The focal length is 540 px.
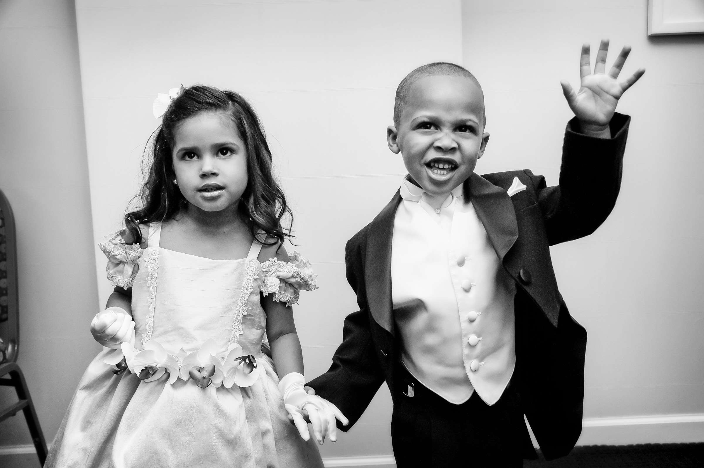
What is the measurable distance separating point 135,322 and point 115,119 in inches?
33.0

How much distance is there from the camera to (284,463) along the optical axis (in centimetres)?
109

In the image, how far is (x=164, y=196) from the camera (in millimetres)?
1285

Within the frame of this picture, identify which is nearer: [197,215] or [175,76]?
[197,215]

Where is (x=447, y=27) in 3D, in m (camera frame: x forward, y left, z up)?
(1.68, -0.30, 0.65)

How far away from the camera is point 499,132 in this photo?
1878 millimetres

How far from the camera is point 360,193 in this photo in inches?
70.4

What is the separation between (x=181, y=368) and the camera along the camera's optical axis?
1071 mm

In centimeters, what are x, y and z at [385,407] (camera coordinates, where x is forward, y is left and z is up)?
(188, -12, -61)

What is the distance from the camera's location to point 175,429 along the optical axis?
3.33 feet

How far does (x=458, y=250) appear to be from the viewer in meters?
1.06

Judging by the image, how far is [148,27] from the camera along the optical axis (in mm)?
1717

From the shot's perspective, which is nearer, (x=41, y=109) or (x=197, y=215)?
(x=197, y=215)

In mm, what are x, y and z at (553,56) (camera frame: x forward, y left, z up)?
(1860, -702, 617)

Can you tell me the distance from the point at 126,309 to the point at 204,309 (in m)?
0.21

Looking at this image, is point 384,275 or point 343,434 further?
point 343,434

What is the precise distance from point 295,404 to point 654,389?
1.55 meters

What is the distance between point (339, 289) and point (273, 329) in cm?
61

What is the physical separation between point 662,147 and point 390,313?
142cm

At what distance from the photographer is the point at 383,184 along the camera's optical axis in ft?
5.83

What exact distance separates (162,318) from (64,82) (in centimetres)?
116
